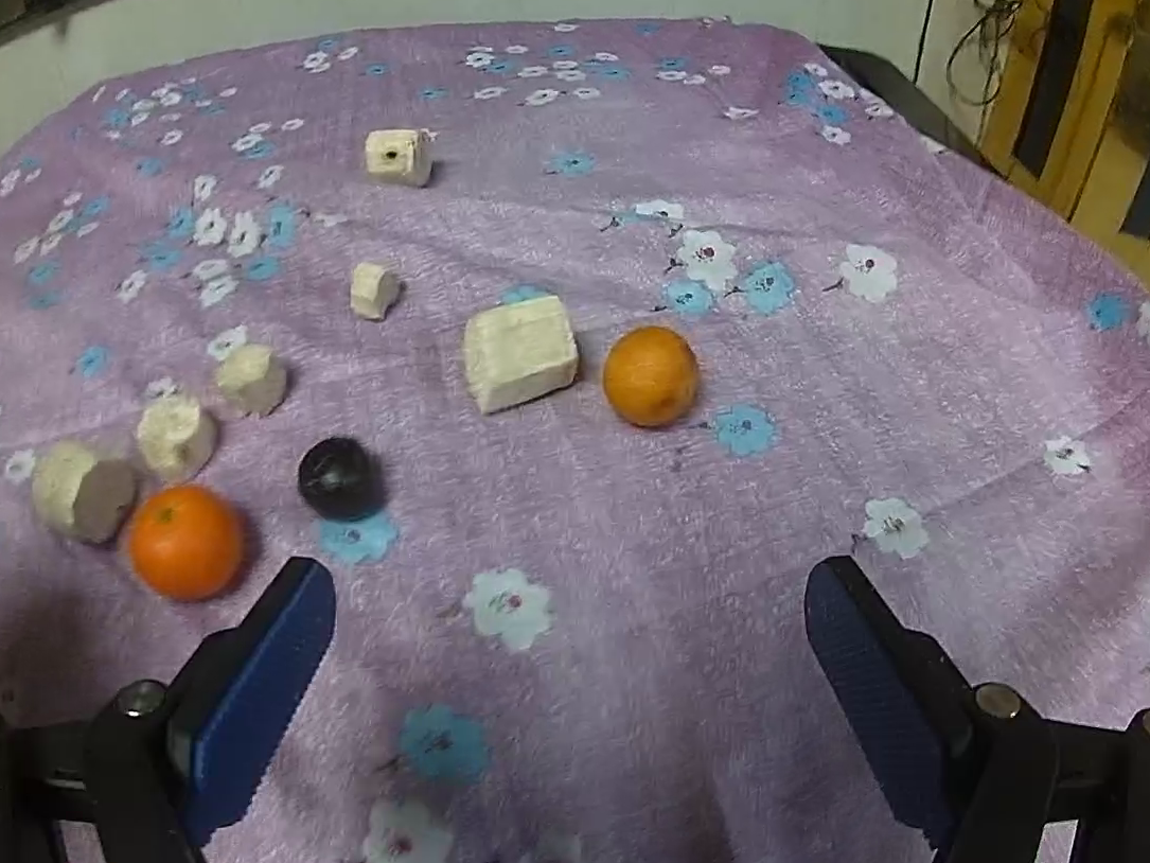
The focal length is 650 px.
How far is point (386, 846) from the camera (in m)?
0.12
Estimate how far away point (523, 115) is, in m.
0.36
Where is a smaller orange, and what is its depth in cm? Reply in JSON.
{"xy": [649, 375], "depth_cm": 18.9}
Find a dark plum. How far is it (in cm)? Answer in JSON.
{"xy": [340, 476], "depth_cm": 17.3}
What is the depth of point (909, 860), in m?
0.11
